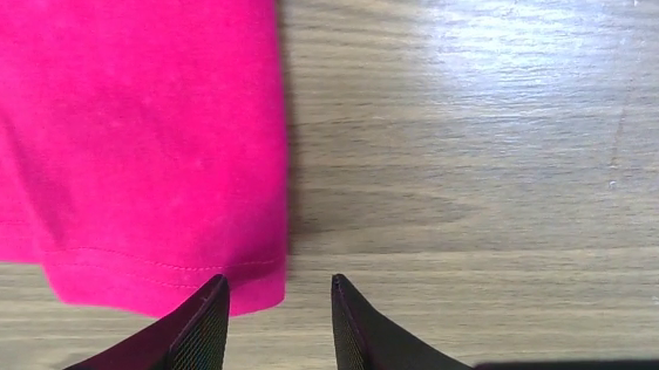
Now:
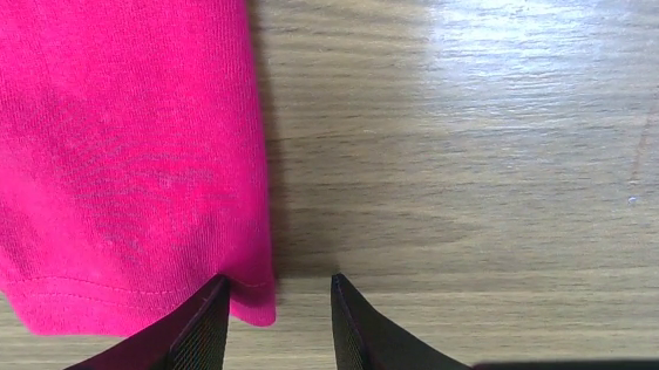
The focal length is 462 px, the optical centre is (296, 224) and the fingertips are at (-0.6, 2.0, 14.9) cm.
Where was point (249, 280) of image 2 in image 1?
[264, 259]
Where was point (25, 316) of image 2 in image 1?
[56, 286]
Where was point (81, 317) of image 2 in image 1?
[106, 289]
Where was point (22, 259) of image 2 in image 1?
[59, 230]
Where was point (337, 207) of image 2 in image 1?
[347, 188]
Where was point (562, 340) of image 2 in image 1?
[553, 318]
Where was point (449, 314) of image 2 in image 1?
[449, 292]
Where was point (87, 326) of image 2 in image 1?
[111, 297]
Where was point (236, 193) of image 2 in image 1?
[257, 172]
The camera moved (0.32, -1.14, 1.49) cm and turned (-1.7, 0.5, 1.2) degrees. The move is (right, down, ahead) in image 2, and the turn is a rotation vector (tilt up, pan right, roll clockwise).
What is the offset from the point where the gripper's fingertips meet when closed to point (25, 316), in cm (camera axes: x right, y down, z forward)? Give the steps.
In image 1: (56, 286)
Lens distortion: small
Corrected for the turn = (56, 286) rotated by (1.7, -0.5, -1.2) degrees = (53, 277)
Disparity in y = 277 - 316 = -39 px
Pixels from centre = 277 - 224 = 53 px
Depth = (focal length · move down - pixels from centre · move ahead) / disparity = (462 · (-1.14) - 53 · 1.49) / (-39) = (-526.68 - 78.97) / (-39) = -605.65 / (-39) = 15.5 cm
Right of the camera = (x - centre x) · depth / focal length = (25 - 296) · 15.5 / 462 = -9.1 cm
Down from the camera = (y - centre y) · depth / focal length = (316 - 224) · 15.5 / 462 = 3.1 cm
From the fingertips = (right, down, depth) - fingertips = (-9.1, 3.1, 15.5) - (-0.6, 2.0, 14.9) = (-8.5, 1.1, 0.6) cm
Would the fingertips close on that exact spot? no
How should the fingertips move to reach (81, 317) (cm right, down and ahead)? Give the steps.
In image 1: (106, 289)
Lens distortion: small
Corrected for the turn = (106, 289) rotated by (1.7, -0.5, -1.2) degrees = (103, 279)
Disparity in y = 279 - 317 = -38 px
Pixels from centre = 279 - 224 = 55 px
Depth = (focal length · move down - pixels from centre · move ahead) / disparity = (462 · (-1.14) - 55 · 1.49) / (-38) = (-526.68 - 81.95) / (-38) = -608.63 / (-38) = 16.0 cm
Right of the camera = (x - centre x) · depth / focal length = (81 - 296) · 16.0 / 462 = -7.4 cm
Down from the camera = (y - centre y) · depth / focal length = (317 - 224) · 16.0 / 462 = 3.2 cm
From the fingertips = (right, down, depth) - fingertips = (-7.4, 3.2, 16.0) - (-0.6, 2.0, 14.9) = (-6.8, 1.2, 1.1) cm
Would the fingertips close on that exact spot? no
